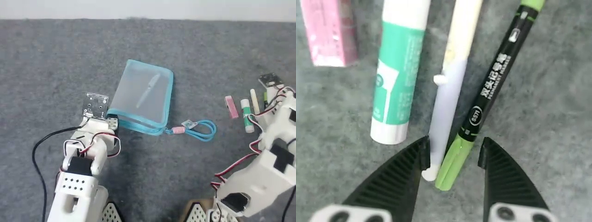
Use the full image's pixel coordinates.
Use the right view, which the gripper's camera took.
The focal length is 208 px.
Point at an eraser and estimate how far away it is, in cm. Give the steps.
Position in the image: (327, 30)
Endpoints: (307, 36), (355, 27)
Size in the image = √((355 - 307)² + (36 - 27)²) = 49 px
Physical size ≈ 2.3 cm
Depth = focal length · physical size / size in the image = 208 · 2.3 / 49 = 9.8 cm
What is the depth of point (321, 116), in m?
0.126
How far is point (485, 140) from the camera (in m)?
0.129
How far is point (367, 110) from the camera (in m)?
0.126
